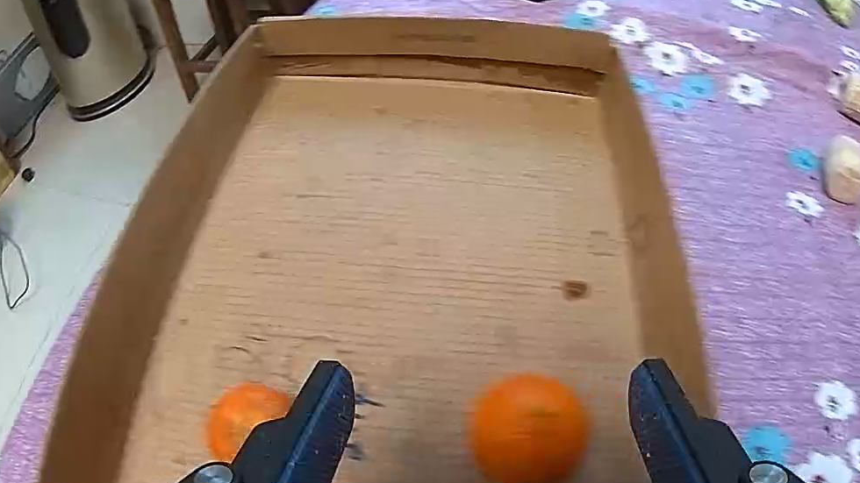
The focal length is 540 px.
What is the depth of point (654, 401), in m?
0.100
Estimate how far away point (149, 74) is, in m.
1.625
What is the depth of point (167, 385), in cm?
17.2
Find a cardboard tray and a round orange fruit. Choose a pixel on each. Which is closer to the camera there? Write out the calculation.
Cardboard tray: at (436, 206), depth ≈ 23.7 cm
Round orange fruit: at (528, 436), depth ≈ 14.6 cm
Depths: 14.6 < 23.7
Closer to the camera: round orange fruit
